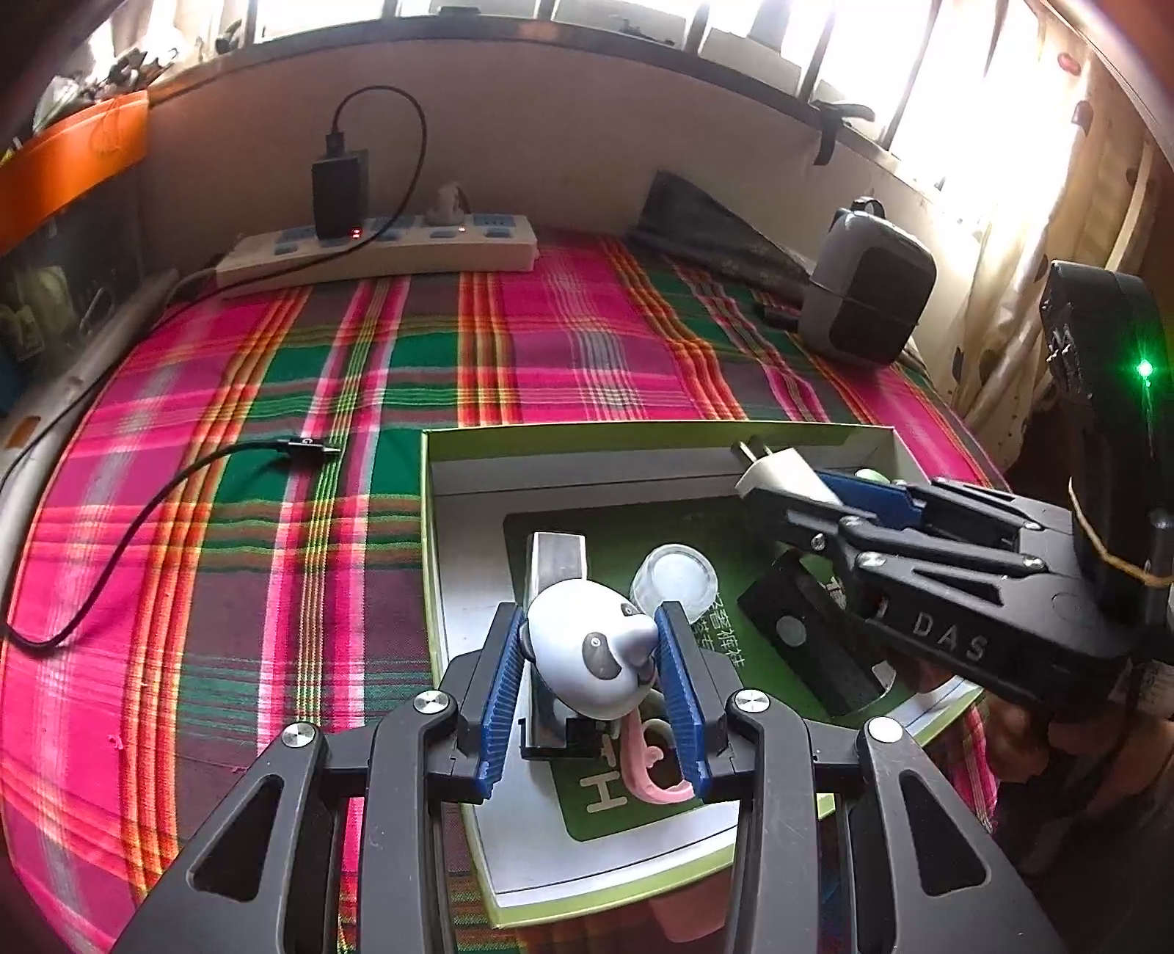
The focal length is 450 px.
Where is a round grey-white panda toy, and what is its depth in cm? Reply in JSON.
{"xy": [588, 657], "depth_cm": 10.3}
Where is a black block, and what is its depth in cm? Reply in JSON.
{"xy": [800, 646], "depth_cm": 14.3}
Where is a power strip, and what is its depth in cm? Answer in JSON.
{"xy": [382, 250], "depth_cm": 26.4}
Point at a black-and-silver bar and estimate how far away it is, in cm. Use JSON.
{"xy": [556, 558], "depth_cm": 15.2}
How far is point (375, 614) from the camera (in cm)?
13.7
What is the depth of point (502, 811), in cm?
10.6
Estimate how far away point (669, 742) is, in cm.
11.9
